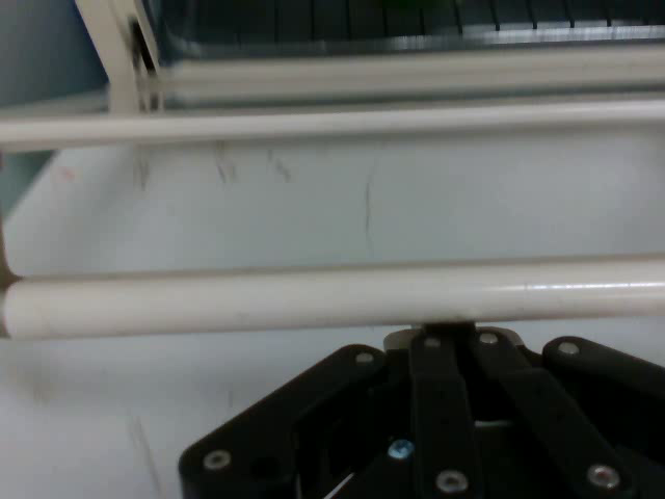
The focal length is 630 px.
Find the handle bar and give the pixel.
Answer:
[313, 301]

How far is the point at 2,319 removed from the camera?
0.17 m
